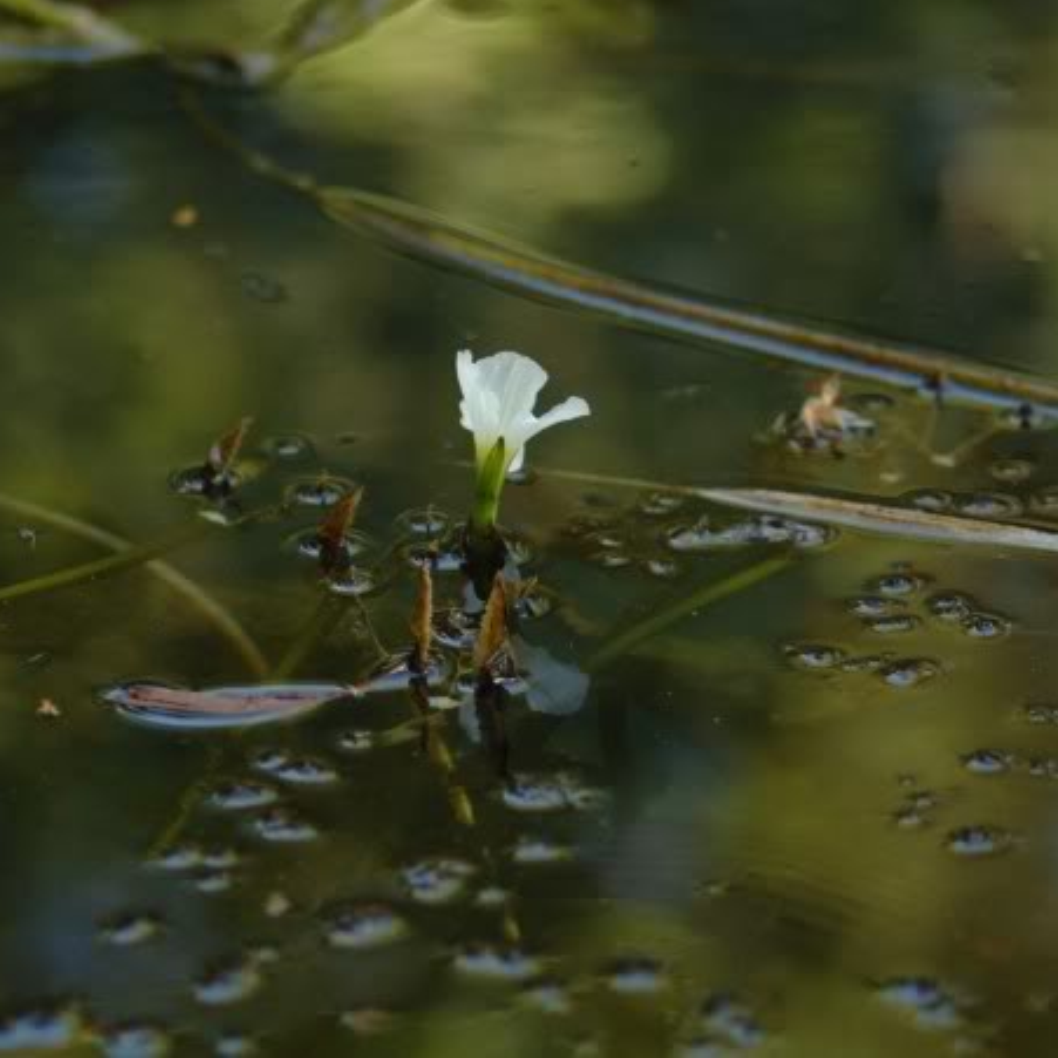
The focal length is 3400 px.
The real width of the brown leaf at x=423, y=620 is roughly 0.3 centimetres.
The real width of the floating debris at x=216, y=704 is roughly 0.5 centimetres.
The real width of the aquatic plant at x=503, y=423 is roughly 1.7 centimetres.
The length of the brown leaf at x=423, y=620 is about 1.5 centimetres.
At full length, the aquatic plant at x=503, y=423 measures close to 2.5 centimetres.
